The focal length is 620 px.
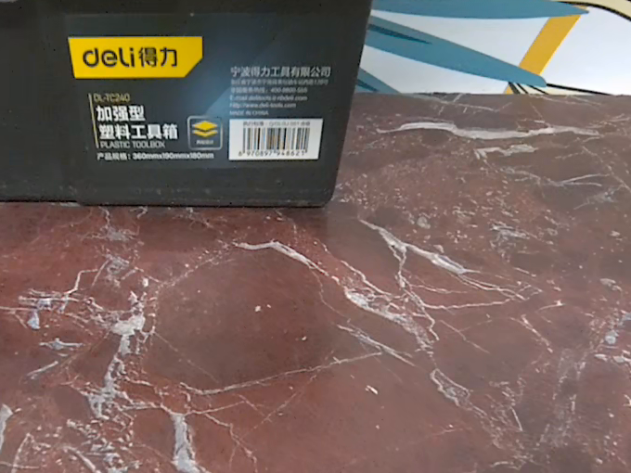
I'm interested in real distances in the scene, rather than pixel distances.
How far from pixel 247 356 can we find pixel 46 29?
14.5 centimetres

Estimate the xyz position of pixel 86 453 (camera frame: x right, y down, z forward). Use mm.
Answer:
(-80, 71, 203)

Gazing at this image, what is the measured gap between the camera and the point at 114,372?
231mm

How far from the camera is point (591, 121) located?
0.423 meters

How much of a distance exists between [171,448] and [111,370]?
4.2 cm

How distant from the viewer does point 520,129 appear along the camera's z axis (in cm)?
41.0

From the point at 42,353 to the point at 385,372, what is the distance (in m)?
0.138

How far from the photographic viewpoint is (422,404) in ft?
0.790

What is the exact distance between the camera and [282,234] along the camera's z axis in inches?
12.11

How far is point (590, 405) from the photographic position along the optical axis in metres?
0.253

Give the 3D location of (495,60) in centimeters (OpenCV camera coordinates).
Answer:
(11.7, -10.7, 47.0)

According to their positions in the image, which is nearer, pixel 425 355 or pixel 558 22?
pixel 425 355

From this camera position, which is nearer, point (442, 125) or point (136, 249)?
point (136, 249)

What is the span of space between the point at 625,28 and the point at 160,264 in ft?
1.182

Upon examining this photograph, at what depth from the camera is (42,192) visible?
0.963 ft

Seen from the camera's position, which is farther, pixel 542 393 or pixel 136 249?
pixel 136 249

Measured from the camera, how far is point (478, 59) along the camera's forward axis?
1.535 feet

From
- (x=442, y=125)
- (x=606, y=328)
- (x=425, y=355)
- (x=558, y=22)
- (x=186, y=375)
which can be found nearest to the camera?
(x=186, y=375)

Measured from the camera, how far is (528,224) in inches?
13.28

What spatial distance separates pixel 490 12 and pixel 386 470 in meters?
0.325

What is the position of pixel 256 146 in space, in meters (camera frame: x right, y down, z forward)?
(-0.029, -0.037, 0.293)

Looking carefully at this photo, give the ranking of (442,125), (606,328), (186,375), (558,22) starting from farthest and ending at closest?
1. (558,22)
2. (442,125)
3. (606,328)
4. (186,375)

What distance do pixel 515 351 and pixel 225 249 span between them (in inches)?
5.21
